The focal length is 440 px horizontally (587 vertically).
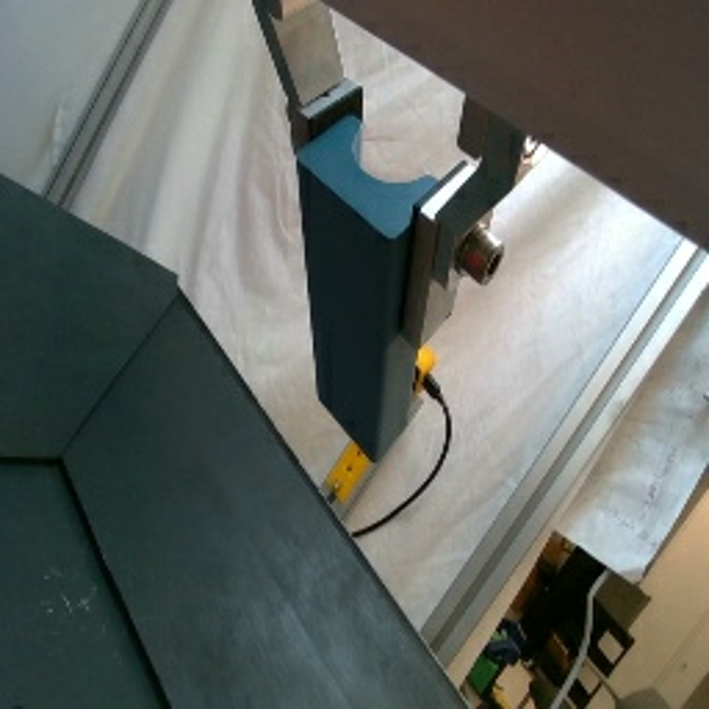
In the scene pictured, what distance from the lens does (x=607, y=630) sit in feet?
11.792

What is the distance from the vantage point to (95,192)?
846 millimetres

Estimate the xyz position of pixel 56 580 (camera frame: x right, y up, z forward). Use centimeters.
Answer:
(-25.5, -14.7, 37.8)

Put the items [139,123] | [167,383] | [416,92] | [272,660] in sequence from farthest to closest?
[139,123] → [416,92] → [167,383] → [272,660]

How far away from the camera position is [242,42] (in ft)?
2.570

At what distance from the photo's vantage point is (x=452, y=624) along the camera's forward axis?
0.467 meters

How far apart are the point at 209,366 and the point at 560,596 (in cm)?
413.6

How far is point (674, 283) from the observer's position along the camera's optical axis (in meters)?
0.471

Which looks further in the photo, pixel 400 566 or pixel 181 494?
pixel 400 566

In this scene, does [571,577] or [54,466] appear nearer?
[54,466]

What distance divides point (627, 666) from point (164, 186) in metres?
4.658

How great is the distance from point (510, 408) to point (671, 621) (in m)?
4.464

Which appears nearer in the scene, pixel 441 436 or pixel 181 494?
pixel 181 494

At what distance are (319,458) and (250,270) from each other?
26.9 centimetres

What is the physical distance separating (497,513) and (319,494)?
20.6 centimetres

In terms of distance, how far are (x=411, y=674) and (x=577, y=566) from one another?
4.184 metres

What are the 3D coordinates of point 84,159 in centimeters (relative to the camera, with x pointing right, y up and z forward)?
(-52.4, 29.8, 86.0)

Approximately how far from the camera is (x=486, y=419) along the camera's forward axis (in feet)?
1.728

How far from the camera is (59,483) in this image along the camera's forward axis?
450mm

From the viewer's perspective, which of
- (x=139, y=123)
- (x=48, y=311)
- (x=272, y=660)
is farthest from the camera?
(x=139, y=123)

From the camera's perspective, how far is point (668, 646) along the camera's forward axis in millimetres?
3705

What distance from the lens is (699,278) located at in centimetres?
45.9

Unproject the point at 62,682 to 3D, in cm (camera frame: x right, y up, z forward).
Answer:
(-21.6, -18.6, 32.7)
